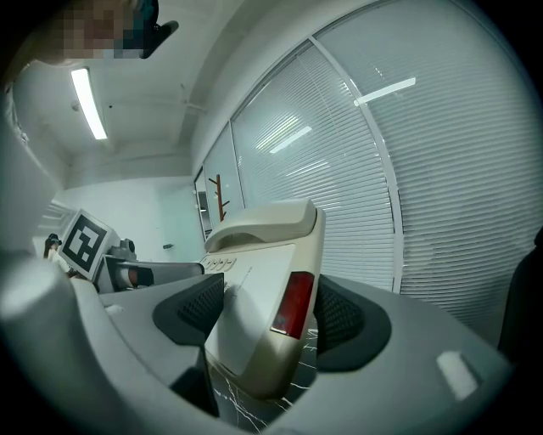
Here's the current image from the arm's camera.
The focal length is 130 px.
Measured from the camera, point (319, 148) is 63.2 centimetres away.
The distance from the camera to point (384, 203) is 45.5 centimetres.
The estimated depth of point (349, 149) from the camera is 52.2 centimetres.
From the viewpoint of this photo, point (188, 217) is 259.2 centimetres away.
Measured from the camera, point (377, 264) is 49.2 centimetres away.
